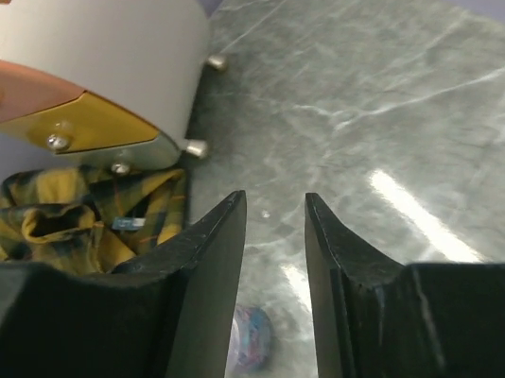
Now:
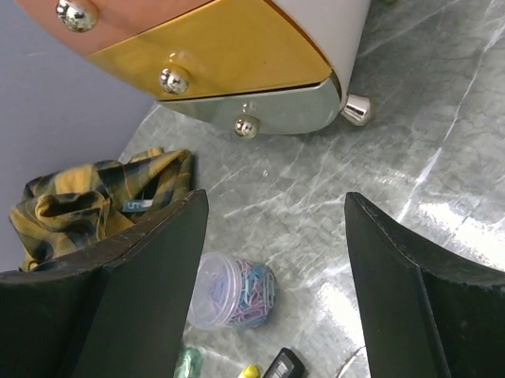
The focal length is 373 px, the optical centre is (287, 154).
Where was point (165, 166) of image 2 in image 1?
[159, 186]
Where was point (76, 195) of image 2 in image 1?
[63, 208]
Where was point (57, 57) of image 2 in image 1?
hidden
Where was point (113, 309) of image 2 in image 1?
on the gripper
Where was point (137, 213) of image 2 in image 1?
[127, 231]
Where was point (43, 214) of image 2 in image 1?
[31, 232]
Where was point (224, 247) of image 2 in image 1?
hidden
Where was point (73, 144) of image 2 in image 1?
hidden
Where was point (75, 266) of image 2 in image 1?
on the gripper
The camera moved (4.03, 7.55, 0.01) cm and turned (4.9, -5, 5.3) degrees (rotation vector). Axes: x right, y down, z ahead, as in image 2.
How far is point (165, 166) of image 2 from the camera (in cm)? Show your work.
In image 1: (159, 186)
Lens distortion: small
With the camera's turn undone = (159, 186) rotated by (-4.9, 5, -5.3) degrees = (198, 227)
Shift in y = 227 − 166 = 61 px
Pixels from centre = 227 − 154 = 73 px
Depth = (focal length × move down − pixels from centre × move ahead) / shift = (373 × 7.55 − 73 × 0.01) / 61 = (2816.15 − 0.73) / 61 = 2815.42 / 61 = 46.2 cm
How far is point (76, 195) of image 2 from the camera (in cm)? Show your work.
In image 1: (63, 208)
Lens distortion: small
With the camera's turn undone = (63, 208) rotated by (-4.9, 5, -5.3) degrees = (109, 256)
Shift in y = 256 − 195 = 61 px
Pixels from centre = 256 − 154 = 102 px
Depth = (focal length × move down − pixels from centre × move ahead) / shift = (373 × 7.55 − 102 × 0.01) / 61 = (2816.15 − 1.02) / 61 = 2815.13 / 61 = 46.1 cm
